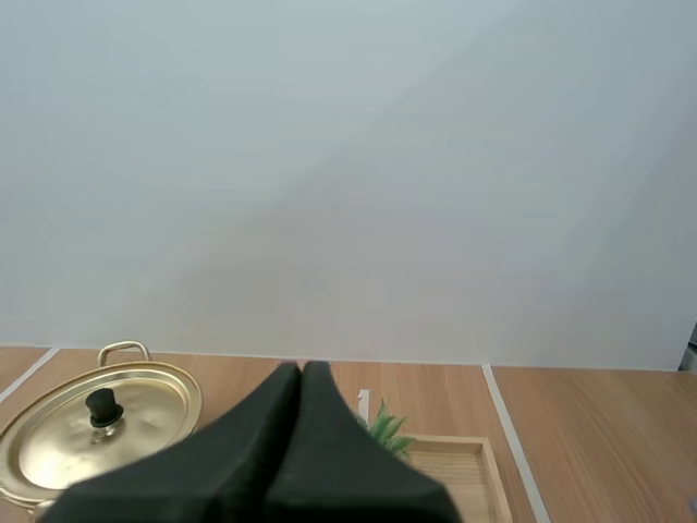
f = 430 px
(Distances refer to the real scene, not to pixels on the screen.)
| the point at 261,210 → the point at 582,34 length | 376 mm. |
| the point at 548,194 → the point at 474,194 length | 82 mm. |
| the point at 474,424 → the point at 480,424 length | 7 mm. |
| distance from camera to the point at 548,194 | 472 mm. |
| range to the point at 582,34 | 402 mm. |
| the point at 480,424 distance to camera | 479 mm. |
| distance from camera to the point at 474,194 | 476 mm. |
| camera range to the point at 474,424 | 479 mm. |
